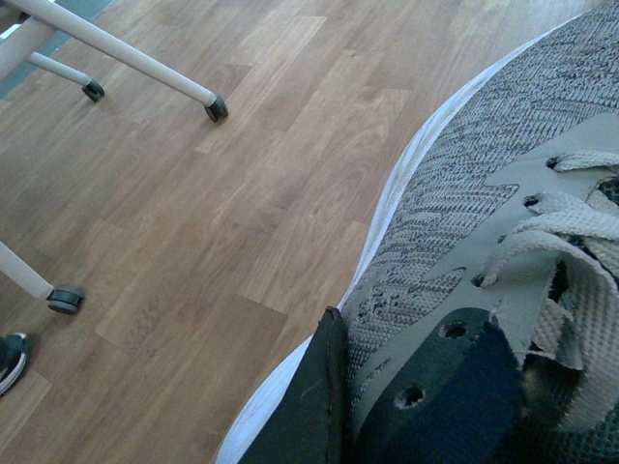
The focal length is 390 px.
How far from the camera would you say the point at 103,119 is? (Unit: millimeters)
I'd say 1132 millimeters.
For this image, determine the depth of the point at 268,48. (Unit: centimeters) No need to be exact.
107 centimeters or so.
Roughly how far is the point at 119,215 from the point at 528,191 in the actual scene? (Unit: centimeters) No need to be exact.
It's about 93 centimeters.
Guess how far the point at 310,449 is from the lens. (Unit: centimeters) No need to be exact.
Around 6 centimeters.
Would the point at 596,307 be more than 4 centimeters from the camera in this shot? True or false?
True.
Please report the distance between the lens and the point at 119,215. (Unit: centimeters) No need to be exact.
Roughly 88 centimeters.
